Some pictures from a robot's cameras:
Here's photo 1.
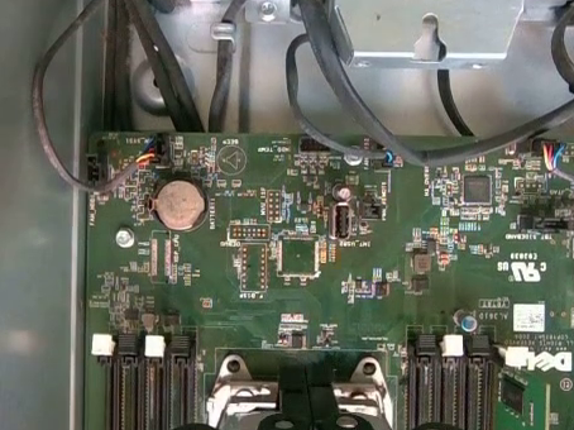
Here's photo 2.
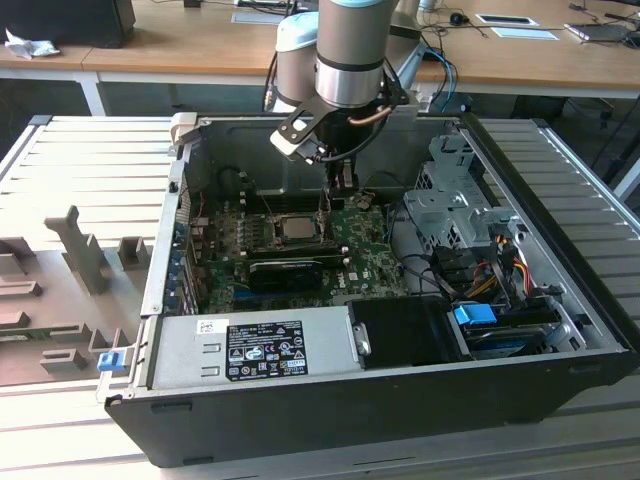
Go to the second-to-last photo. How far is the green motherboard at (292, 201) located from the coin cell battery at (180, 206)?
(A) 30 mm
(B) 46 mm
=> (B)
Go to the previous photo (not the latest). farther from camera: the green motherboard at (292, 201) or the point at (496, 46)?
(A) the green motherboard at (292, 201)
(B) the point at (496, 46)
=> (A)
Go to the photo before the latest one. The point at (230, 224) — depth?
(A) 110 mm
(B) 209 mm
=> (B)
